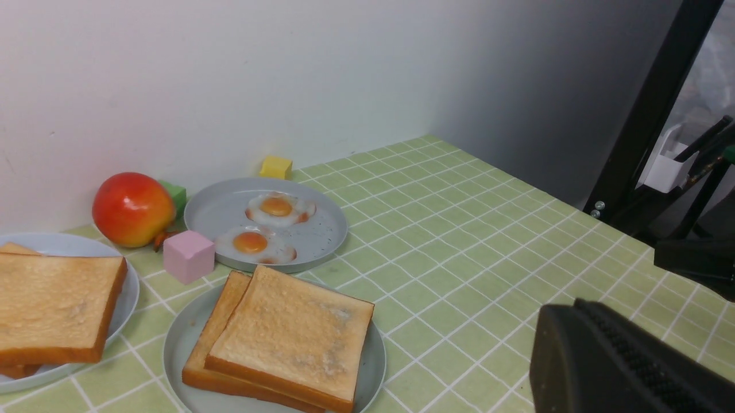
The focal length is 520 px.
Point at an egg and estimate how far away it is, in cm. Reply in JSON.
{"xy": [277, 210], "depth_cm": 69.3}
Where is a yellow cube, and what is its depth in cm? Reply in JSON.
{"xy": [277, 165], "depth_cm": 74.2}
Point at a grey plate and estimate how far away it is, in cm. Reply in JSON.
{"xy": [180, 343], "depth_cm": 46.5}
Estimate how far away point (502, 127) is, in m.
1.271
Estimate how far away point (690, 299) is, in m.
0.736
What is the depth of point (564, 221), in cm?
88.5
